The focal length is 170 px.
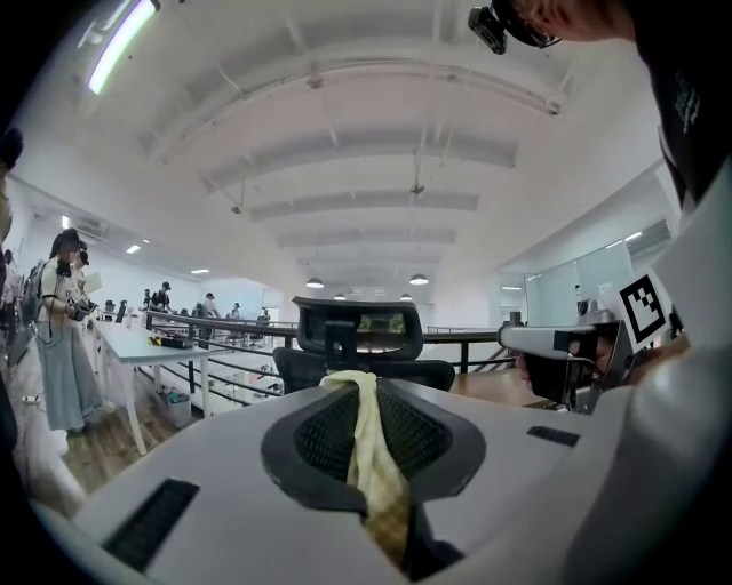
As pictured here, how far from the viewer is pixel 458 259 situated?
4.456 meters

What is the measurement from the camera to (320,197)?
10.671 ft

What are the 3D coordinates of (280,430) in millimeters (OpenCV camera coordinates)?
(-32, 52, 51)

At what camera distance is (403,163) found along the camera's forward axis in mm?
2391

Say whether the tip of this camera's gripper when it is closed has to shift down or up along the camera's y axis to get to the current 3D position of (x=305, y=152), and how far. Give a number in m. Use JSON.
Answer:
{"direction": "up", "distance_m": 2.291}

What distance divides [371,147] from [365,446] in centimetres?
309.4

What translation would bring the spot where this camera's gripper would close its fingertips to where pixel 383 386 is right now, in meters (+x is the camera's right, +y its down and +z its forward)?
(0.003, 0.004, -0.011)

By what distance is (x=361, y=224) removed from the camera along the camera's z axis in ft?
13.147

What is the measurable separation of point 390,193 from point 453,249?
2437 mm

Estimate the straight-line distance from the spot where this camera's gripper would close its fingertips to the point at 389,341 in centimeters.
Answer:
29.8

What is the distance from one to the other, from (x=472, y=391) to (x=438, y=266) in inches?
187.72

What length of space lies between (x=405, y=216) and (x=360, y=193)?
1.121 m

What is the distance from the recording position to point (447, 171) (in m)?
2.388

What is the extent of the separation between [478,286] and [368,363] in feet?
16.260

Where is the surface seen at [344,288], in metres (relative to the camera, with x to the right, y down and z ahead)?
(-0.784, -0.187, 6.161)

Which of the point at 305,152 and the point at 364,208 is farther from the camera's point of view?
the point at 364,208

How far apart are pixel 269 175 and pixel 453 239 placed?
4.384 metres

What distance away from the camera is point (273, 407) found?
0.067 metres

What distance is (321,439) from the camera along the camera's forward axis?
0.219ft

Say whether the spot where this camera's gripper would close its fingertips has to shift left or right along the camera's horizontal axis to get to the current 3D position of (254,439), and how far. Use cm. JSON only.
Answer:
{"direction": "left", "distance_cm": 4.6}

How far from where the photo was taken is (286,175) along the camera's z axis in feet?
8.430

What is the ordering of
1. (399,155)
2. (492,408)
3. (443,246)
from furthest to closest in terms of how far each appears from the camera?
(443,246) > (399,155) > (492,408)

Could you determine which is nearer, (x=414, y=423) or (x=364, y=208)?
(x=414, y=423)

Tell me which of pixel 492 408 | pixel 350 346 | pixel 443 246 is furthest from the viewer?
pixel 443 246

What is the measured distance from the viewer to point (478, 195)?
2786 millimetres

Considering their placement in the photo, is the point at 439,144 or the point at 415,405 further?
the point at 439,144

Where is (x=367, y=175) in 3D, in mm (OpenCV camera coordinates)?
(20, -2093, 2694)
